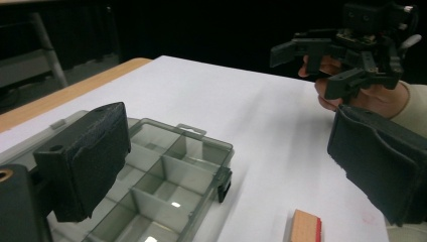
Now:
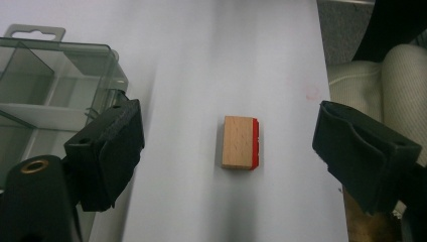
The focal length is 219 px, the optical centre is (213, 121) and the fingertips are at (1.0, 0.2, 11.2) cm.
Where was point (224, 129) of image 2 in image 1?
[293, 218]
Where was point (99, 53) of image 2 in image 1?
[223, 148]
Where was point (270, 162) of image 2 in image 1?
out of view
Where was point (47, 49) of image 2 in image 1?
[195, 139]
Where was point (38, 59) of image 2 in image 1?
[185, 145]
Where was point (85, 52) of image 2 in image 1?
[215, 145]
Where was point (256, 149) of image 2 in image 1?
[318, 240]
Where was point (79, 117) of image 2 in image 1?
[203, 178]
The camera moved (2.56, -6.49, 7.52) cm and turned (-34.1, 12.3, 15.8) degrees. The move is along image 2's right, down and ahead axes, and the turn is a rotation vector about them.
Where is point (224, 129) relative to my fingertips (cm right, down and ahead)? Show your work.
In image 1: (293, 218)
Lens distortion: small
Without the rotation = (293, 218) rotated by (34.1, -12.3, -15.8) degrees = (243, 65)
Shift in y = 65 - 129 = -64 px
Pixels from centre = 65 - 121 = -56 px
Depth = (focal length * move down - pixels from centre * move ahead) / shift = (219 * (-6.49) - (-56) * 7.52) / (-64) = (-1421.31 - (-421.12)) / (-64) = -1000.19 / (-64) = 15.6 cm
Right of the camera = (x - centre x) * depth / focal length = (224 - 213) * 15.6 / 219 = 0.8 cm
Down from the camera = (y - centre y) * depth / focal length = (129 - 121) * 15.6 / 219 = 0.6 cm
From the fingertips = (right, down, depth) - fingertips = (0.8, 0.6, 15.6) - (1.0, 0.2, 11.2) = (-0.2, 0.4, 4.4) cm
Is that point where the fingertips would close? no
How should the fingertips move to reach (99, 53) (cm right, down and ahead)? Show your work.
In image 1: (223, 148)
Lens distortion: small
Without the rotation = (223, 148) rotated by (34.1, -12.3, -15.8) degrees = (161, 13)
Shift in x = 161 - 99 = 62 px
Pixels from centre = 161 - 213 = -52 px
Depth = (focal length * move right - pixels from centre * move ahead) / shift = (219 * 2.56 - (-52) * 7.52) / 62 = (560.64 - (-391.04)) / 62 = 951.68 / 62 = 15.3 cm
Right of the camera = (x - centre x) * depth / focal length = (99 - 213) * 15.3 / 219 = -8.0 cm
Down from the camera = (y - centre y) * depth / focal length = (53 - 121) * 15.3 / 219 = -4.8 cm
From the fingertips = (right, down, depth) - fingertips = (-8.0, -4.8, 15.3) - (1.0, 0.2, 11.2) = (-9.0, -5.0, 4.1) cm
Is that point where the fingertips would close? no
